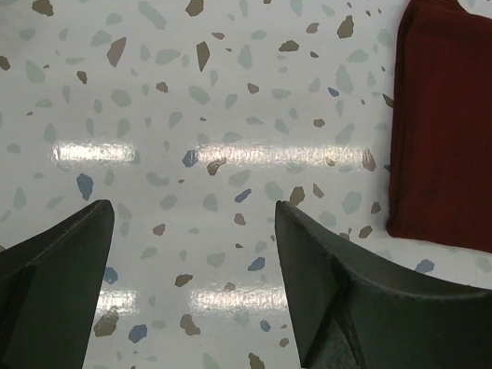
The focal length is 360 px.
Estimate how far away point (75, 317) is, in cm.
10.7
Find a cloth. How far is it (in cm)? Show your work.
Position in the image: (447, 140)
Edge pixels: (445, 244), (457, 3)
Size in pixels = sqrt((457 - 445)^2 + (244 - 3)^2) = 241 px
True size ≈ 22.7 cm
Depth = focal length * true size / size in pixels = 360 * 22.7 / 241 = 33.9 cm
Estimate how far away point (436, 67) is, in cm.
32.9
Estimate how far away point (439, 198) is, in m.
0.31
